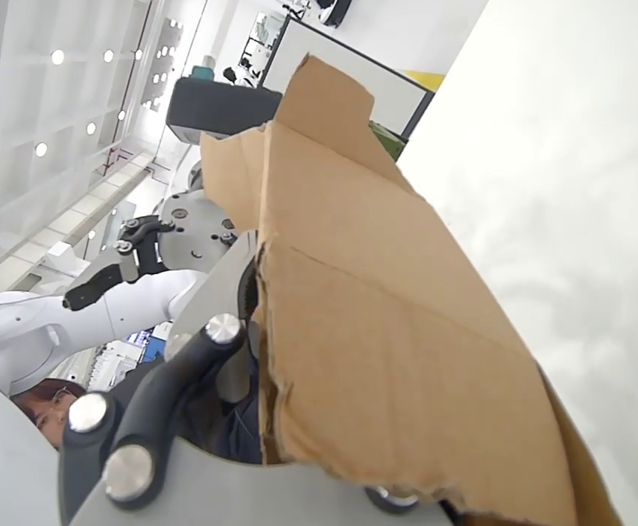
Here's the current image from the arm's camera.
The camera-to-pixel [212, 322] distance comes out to 8.2 centimeters.
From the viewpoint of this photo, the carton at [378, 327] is 7.7 centimeters away.
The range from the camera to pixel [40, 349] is 47.2 centimeters.
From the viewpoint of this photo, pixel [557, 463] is 7.7 centimeters away.
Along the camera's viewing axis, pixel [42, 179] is 561.6 centimeters out.
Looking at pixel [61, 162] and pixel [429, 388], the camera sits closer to pixel [429, 388].
